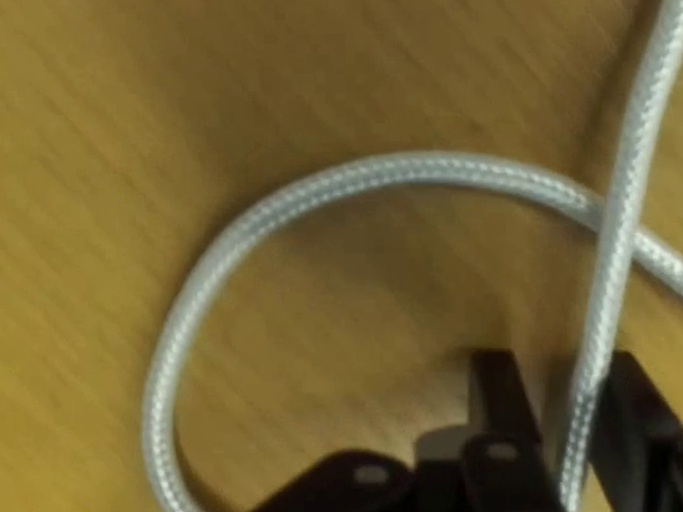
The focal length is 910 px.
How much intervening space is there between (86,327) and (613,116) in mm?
107

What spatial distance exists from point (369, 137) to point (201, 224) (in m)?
0.036

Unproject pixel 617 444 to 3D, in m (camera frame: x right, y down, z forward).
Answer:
(0.047, 0.032, 0.152)

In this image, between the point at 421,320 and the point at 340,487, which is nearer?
the point at 340,487

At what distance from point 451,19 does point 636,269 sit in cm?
5.7

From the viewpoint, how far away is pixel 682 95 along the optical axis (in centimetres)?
15.8

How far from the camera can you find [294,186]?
167 mm

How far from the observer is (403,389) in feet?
0.579

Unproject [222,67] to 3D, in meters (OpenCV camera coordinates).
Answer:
(-0.021, -0.033, 0.165)

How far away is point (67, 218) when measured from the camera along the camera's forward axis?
17.5cm

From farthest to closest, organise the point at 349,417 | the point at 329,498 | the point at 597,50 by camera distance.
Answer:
the point at 349,417, the point at 597,50, the point at 329,498

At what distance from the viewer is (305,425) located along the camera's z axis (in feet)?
0.592

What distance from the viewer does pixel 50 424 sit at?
186 millimetres

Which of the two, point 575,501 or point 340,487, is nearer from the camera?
point 340,487

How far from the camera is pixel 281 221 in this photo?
0.168 m

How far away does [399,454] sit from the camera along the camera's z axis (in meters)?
0.180

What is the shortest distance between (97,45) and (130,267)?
0.134 feet
